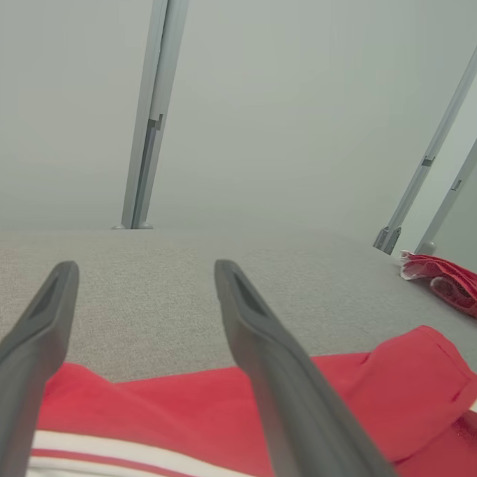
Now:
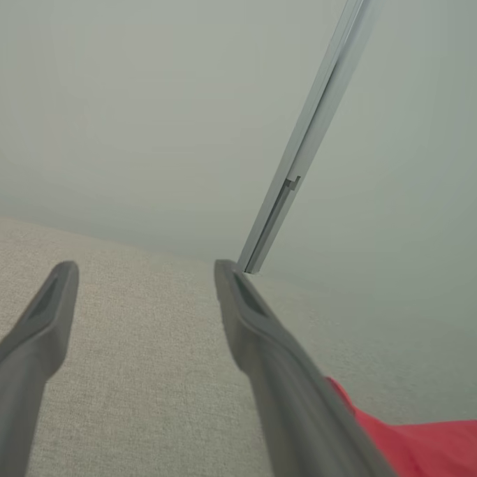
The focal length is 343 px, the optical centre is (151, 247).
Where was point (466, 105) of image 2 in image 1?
[303, 14]
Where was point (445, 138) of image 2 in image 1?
[290, 51]
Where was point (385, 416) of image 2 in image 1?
hidden
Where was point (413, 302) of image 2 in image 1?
[289, 215]
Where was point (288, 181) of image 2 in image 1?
[151, 121]
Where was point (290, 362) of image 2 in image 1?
on the gripper
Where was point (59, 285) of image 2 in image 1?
on the gripper
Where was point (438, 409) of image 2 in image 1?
[318, 323]
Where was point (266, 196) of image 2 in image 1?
[133, 141]
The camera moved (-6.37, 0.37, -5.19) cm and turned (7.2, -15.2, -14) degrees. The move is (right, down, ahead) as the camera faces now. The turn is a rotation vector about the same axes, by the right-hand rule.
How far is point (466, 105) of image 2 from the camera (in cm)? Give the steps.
Same point in image 1: (303, 14)
Lens distortion: too large to triangulate
Estimated depth: about 71.1 cm
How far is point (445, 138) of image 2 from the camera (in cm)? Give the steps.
Same point in image 1: (290, 51)
Lens distortion: too large to triangulate
Estimated depth: about 73.9 cm
